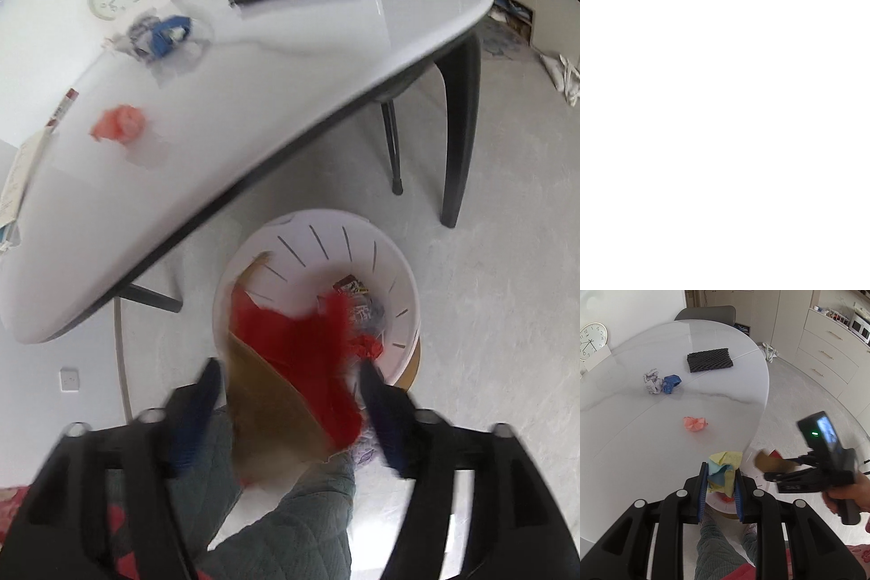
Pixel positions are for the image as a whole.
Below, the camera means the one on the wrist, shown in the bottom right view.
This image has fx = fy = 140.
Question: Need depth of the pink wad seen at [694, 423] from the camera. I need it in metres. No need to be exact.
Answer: I'd say 0.25 m.

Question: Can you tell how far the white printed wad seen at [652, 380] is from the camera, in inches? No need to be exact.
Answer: Maybe 11 in.

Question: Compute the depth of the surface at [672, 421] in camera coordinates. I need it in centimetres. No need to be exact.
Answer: It's 28 cm away.

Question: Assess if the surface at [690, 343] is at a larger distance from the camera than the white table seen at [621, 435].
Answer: Yes.

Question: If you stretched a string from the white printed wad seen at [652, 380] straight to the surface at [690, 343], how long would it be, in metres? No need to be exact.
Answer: About 0.29 m, straight-line.

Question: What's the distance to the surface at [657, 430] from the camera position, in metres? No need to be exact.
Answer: About 0.26 m.

